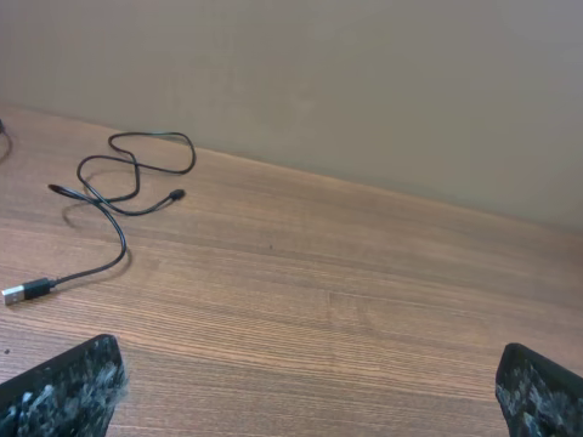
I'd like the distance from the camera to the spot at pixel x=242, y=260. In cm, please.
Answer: Somewhere near 40.6 cm.
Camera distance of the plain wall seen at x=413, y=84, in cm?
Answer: Looks like 57.5 cm.
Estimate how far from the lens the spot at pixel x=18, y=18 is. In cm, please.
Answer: The depth is 54.9 cm.
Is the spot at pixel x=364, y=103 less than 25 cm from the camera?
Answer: no
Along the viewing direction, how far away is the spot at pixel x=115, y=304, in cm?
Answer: That's 32.3 cm.
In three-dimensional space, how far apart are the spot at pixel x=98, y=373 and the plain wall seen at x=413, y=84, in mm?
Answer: It's about 585 mm.
